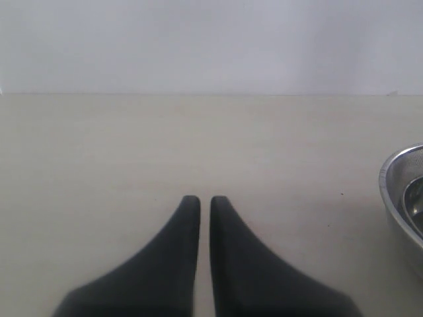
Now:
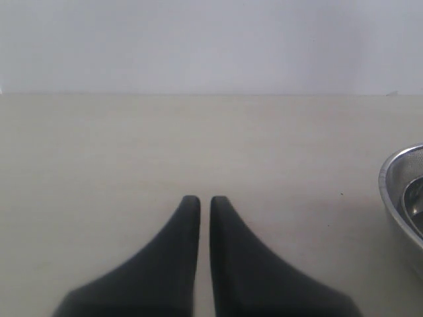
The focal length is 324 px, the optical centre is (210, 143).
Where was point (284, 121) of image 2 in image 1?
[284, 122]
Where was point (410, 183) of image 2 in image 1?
[410, 183]
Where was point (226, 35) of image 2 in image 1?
[226, 35]
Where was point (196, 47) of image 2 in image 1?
[196, 47]
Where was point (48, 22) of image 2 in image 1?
[48, 22]
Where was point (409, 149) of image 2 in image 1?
[409, 149]
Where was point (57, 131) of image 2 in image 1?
[57, 131]
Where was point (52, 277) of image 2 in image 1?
[52, 277]
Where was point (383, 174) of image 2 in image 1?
[383, 174]
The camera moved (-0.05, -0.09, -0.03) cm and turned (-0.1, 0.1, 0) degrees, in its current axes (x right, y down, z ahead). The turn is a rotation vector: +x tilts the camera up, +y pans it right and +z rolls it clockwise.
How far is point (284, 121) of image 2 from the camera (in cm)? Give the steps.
In image 1: (284, 122)
Lens distortion: small
Without the rotation = (284, 122) rotated by (0.1, -0.1, 0) degrees = (283, 121)
Disparity in x = 283 - 284 = -1 px, too small to triangulate
Estimated depth ≈ 58.3 cm
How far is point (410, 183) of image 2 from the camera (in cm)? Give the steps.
In image 1: (410, 183)
Lens distortion: small
Without the rotation = (410, 183) rotated by (0.1, -0.1, 0) degrees = (409, 182)
Disparity in x = 409 - 410 = -1 px, too small to triangulate
Estimated depth ≈ 34.3 cm
